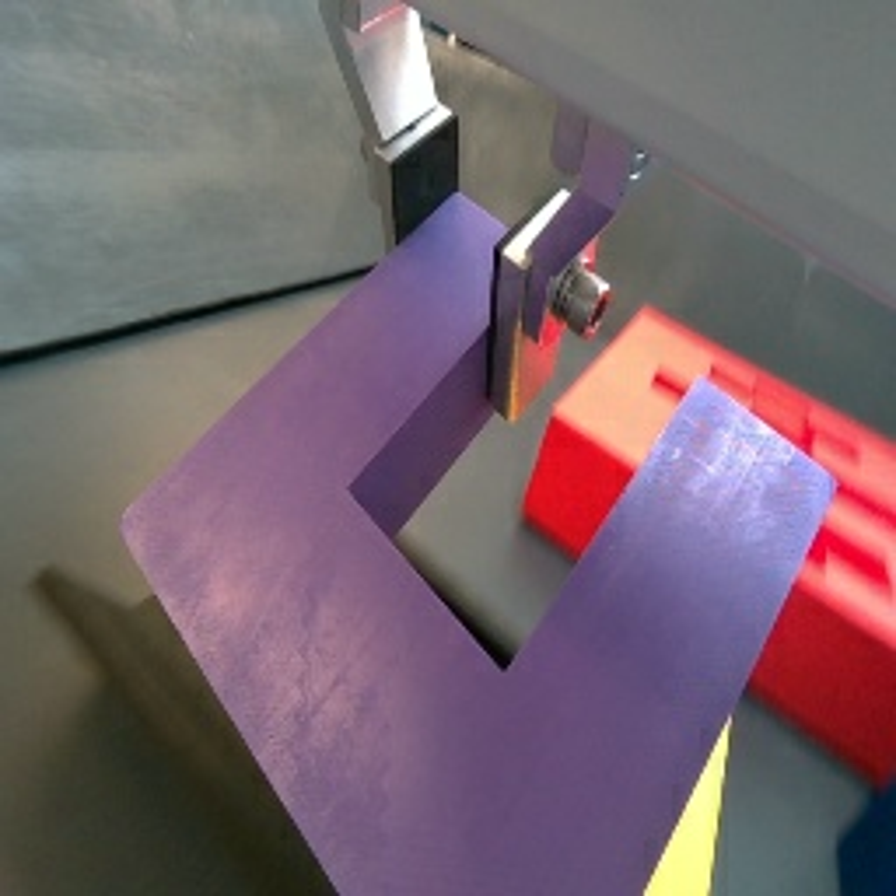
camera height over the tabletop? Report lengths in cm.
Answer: The camera is at 16.6 centimeters.
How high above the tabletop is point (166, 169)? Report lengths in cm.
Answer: It's 5.6 centimeters up.
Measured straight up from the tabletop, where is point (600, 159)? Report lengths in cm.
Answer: It's 15.7 centimeters up.
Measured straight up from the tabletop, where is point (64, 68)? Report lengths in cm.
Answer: Its height is 8.9 centimeters.
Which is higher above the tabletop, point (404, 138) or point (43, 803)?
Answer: It's point (404, 138).
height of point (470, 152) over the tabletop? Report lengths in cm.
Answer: Its height is 7.9 centimeters.
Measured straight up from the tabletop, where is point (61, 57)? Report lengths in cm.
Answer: It's 9.2 centimeters up.
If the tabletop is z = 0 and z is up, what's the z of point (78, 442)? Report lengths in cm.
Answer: Its height is 0.0 centimeters.
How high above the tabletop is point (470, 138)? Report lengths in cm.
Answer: Its height is 8.9 centimeters.
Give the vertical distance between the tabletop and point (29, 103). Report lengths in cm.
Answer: Its height is 7.6 centimeters.
